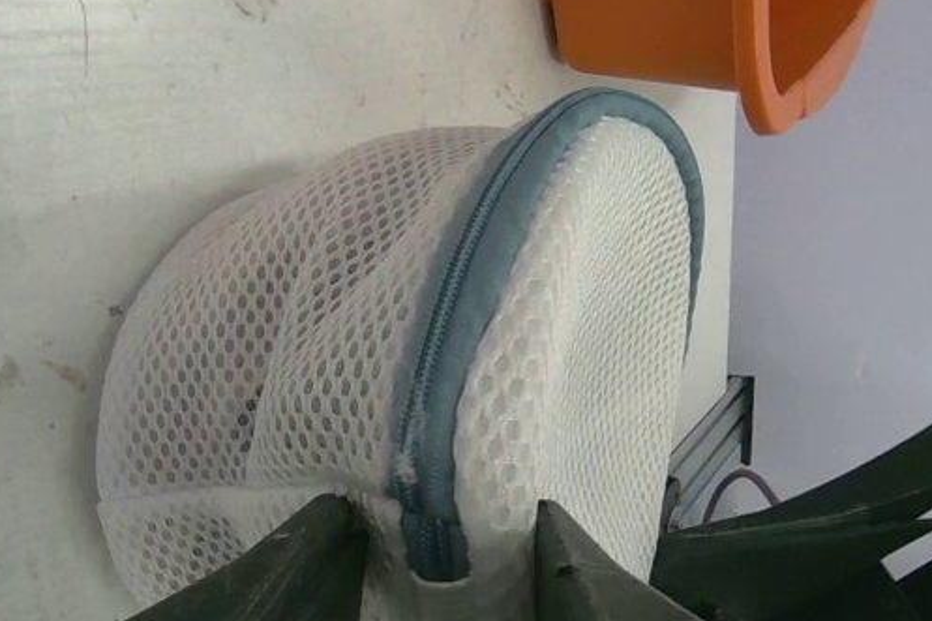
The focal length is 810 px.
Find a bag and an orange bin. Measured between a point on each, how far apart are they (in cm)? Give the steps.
Bag: at (404, 334), depth ~ 12.9 cm
Orange bin: at (722, 25), depth ~ 32.7 cm
Gap across the image ~ 18.6 cm
Depth gap = 32.7 - 12.9 = 19.8 cm
Straight-line distance = sqrt(gap across the image**2 + depth gap**2) = sqrt(18.6**2 + 19.8**2) = 27.2 cm
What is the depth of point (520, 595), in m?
0.133
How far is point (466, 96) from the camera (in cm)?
33.3
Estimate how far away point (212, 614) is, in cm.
8.8
